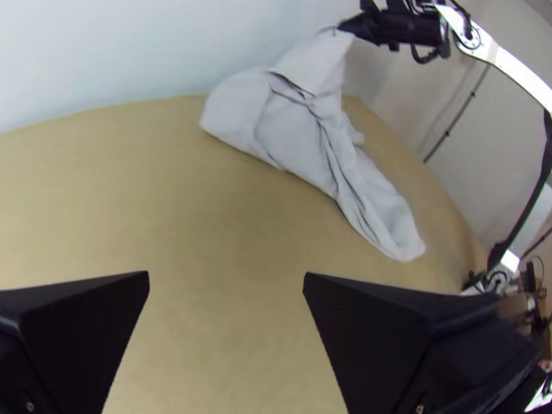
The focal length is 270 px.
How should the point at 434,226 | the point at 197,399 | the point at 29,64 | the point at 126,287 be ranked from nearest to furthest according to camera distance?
1. the point at 126,287
2. the point at 197,399
3. the point at 29,64
4. the point at 434,226

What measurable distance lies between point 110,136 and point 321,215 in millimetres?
380

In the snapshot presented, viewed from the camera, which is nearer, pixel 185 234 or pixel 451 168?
pixel 185 234

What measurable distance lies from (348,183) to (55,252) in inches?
18.19

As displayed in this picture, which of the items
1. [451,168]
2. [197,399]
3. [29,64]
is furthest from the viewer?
[451,168]

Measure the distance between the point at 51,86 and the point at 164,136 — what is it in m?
0.256

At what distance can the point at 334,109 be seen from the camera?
461 millimetres

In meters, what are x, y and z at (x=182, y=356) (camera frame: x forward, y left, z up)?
(0.228, 0.090, -0.156)

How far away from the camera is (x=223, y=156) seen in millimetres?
436

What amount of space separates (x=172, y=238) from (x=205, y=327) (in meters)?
0.119

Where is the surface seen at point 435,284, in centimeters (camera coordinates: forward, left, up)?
(43.9, -32.1, -14.7)

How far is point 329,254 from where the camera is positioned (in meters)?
0.386

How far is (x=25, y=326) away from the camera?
29mm

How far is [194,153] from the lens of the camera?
416mm

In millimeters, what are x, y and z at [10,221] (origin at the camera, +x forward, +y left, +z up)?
(218, 347, -19)

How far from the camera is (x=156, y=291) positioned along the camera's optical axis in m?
0.260

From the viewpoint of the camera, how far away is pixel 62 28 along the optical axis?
0.834 ft

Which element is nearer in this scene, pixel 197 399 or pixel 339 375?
pixel 339 375

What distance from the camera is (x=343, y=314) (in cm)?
8.1

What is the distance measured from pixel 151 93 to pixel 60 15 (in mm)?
276

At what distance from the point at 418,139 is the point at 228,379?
1.958 meters

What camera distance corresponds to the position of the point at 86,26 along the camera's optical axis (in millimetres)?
284

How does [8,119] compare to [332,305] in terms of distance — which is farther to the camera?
[8,119]
